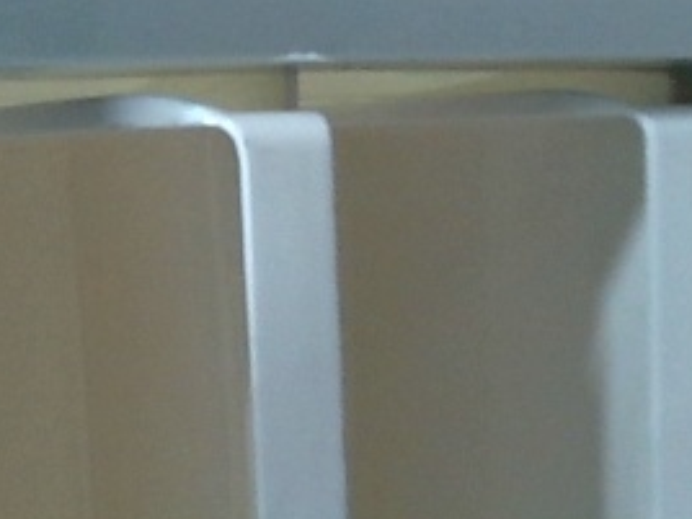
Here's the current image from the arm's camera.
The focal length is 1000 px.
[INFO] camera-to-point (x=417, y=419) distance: 9.0 in.
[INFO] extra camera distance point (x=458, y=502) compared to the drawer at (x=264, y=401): 3.4 in.
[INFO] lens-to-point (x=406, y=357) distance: 9.1 in.
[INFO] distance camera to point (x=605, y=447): 6.7 in.
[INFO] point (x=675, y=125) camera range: 6.0 in.
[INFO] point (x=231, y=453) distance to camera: 5.6 in.
